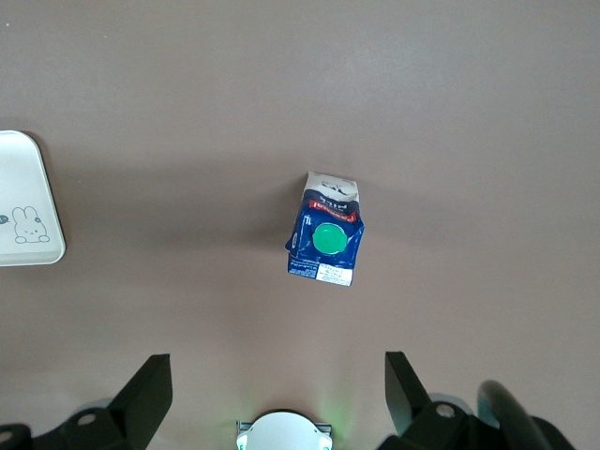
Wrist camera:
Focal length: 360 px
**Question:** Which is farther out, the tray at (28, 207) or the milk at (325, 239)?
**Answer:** The tray.

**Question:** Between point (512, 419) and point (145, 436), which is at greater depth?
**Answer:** Point (145, 436).

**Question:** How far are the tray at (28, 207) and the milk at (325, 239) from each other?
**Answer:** 20.4 inches.

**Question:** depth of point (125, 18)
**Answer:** 19.9 inches.

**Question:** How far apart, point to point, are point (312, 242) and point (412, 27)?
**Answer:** 13.5 inches.

